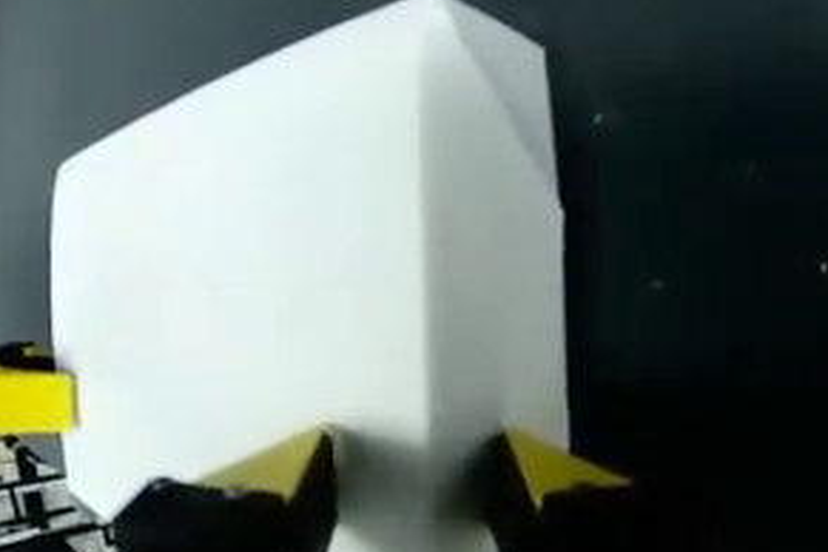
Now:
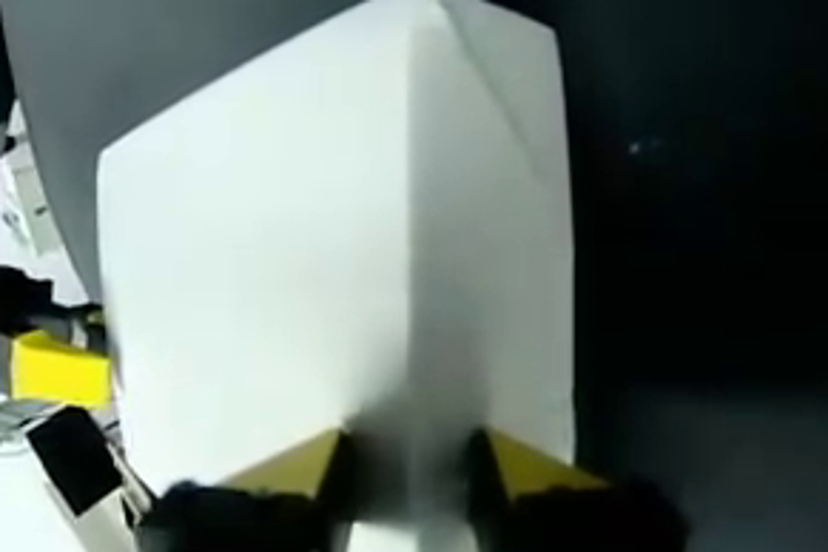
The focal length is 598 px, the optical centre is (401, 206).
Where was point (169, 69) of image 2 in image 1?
[133, 76]
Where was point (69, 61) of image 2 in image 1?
[30, 72]
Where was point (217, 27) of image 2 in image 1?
[200, 31]
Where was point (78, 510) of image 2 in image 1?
out of view
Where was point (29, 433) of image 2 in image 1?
out of view
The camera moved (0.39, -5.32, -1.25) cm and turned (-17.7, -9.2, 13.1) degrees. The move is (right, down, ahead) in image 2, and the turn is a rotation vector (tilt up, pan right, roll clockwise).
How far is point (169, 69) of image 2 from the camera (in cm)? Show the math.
Match in image 1: (133, 76)
Lens distortion: too large to triangulate
Depth ≈ 27.8 cm
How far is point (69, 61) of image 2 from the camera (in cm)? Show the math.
Match in image 1: (30, 72)
Lens distortion: too large to triangulate
Depth ≈ 42.9 cm
